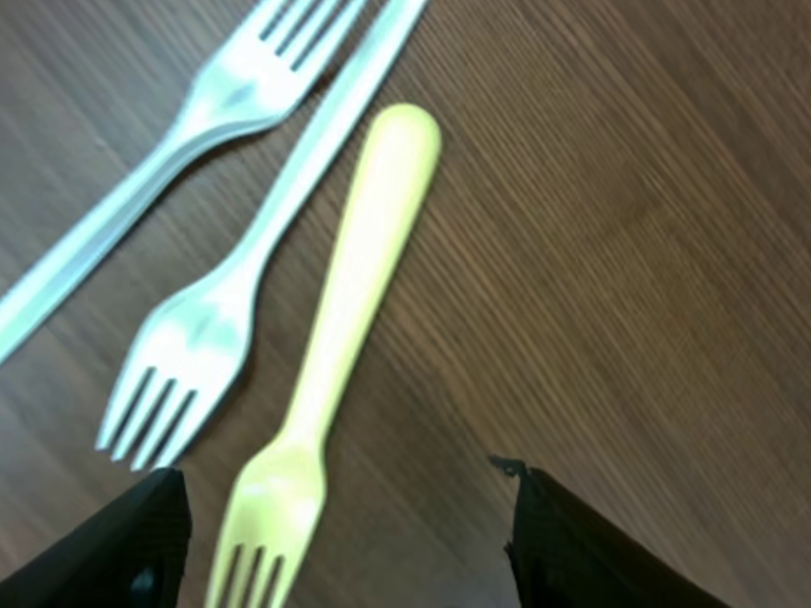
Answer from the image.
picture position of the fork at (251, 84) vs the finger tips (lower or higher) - higher
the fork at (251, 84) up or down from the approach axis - up
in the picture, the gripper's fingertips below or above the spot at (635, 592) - above
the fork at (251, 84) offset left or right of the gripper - 3.0 cm left
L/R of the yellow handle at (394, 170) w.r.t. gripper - right
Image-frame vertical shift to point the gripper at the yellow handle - up
